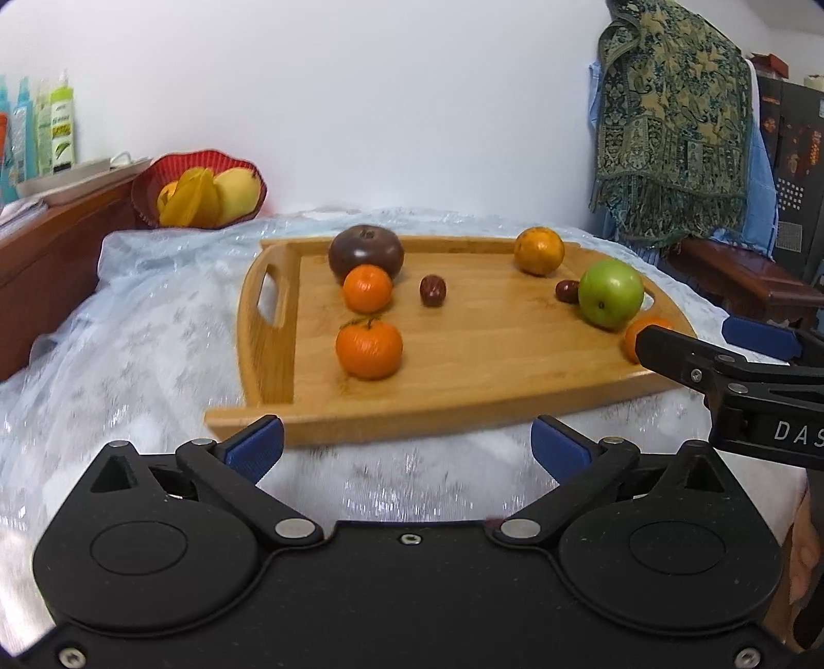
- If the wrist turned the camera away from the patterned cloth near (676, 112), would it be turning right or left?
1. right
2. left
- 2. left
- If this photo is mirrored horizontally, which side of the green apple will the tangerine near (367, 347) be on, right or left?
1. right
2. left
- 1. right
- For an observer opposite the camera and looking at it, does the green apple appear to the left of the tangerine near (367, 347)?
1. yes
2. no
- 1. yes
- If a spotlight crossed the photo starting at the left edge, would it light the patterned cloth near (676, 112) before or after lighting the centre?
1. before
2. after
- 2. after
